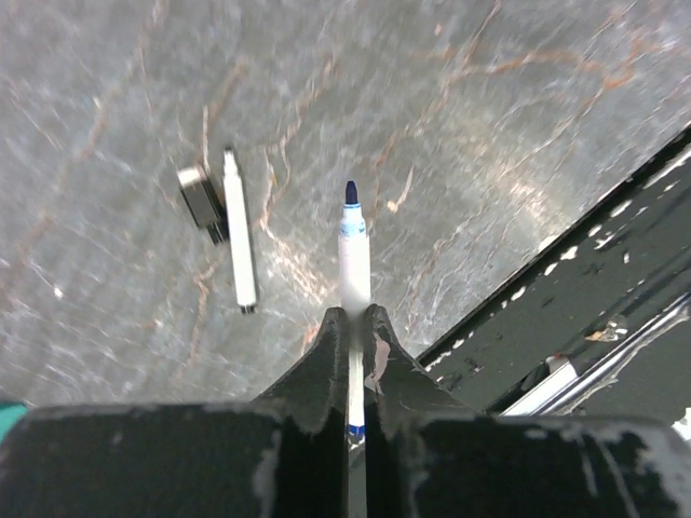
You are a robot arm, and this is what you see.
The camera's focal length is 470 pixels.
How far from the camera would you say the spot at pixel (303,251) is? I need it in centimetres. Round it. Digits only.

25

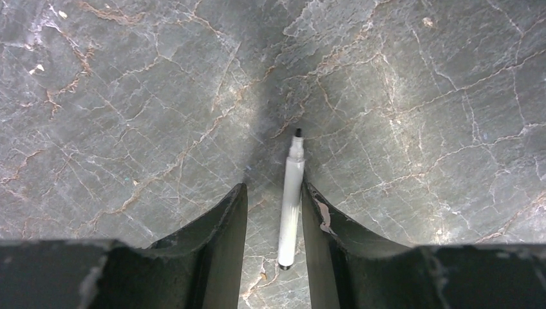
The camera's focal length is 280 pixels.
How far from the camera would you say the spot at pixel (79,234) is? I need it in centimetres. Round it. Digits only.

18

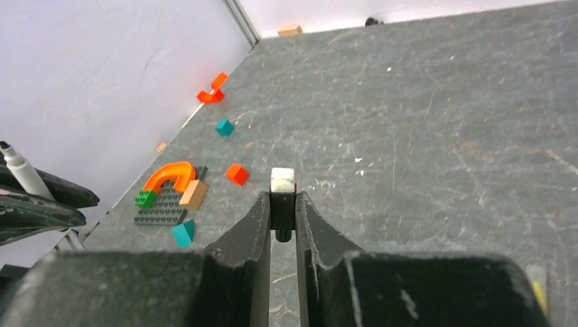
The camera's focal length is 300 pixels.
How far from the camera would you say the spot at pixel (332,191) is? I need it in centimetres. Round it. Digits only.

41

